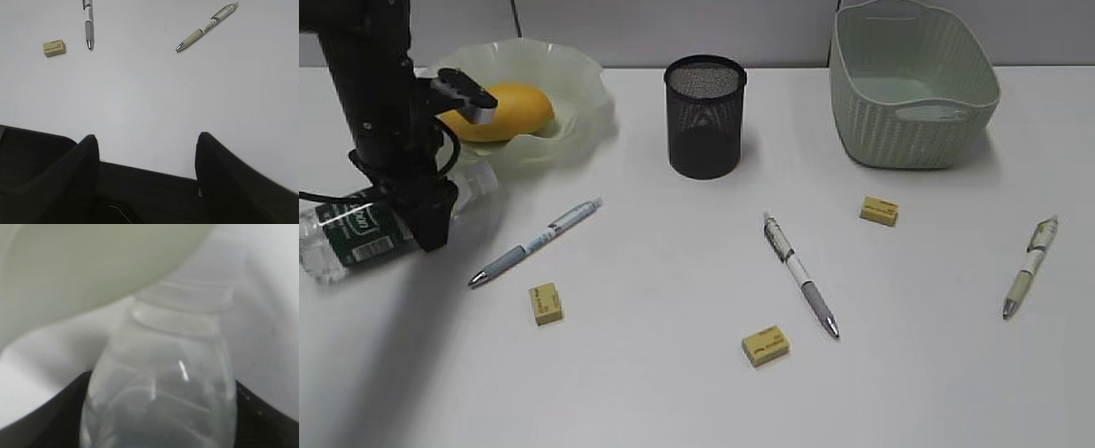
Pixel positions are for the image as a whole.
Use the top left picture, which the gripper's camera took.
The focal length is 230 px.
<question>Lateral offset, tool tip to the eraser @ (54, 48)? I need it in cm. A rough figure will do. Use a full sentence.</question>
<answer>Centering the tool tip on the eraser @ (54, 48) calls for a sideways translation of 15 centimeters left.</answer>
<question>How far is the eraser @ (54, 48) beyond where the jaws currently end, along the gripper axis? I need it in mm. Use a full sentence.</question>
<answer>The along-axis distance from the fingertips to the eraser @ (54, 48) works out to 286 millimeters.</answer>
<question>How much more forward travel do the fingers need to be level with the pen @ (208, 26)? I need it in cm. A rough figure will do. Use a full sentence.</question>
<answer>The pen @ (208, 26) lies ahead of the gripper tips, along the gripper axis, by 30 centimeters.</answer>
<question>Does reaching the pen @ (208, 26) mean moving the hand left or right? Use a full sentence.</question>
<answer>To line up with the pen @ (208, 26), the gripper must shift right.</answer>
